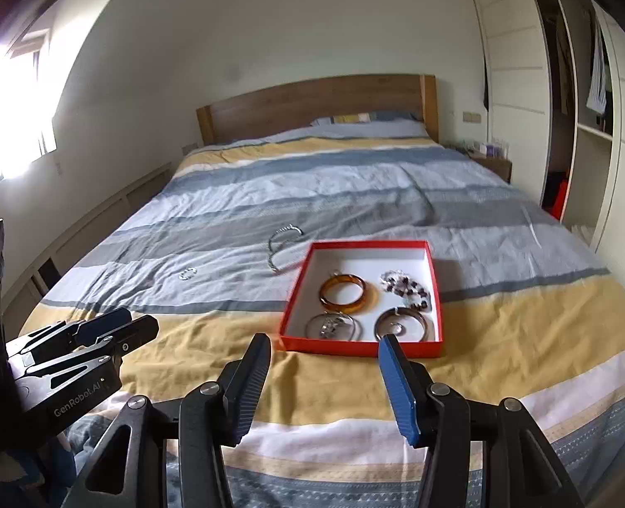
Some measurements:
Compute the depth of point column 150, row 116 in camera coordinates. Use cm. It's 168.6 cm away.
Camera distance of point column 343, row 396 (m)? About 0.255 m from the camera.
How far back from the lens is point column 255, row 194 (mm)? Approximately 880 mm.
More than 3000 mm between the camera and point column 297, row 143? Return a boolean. False
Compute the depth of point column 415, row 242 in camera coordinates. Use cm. 41.5 cm or so.
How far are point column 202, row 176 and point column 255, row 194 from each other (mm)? Around 678 mm, point to point.
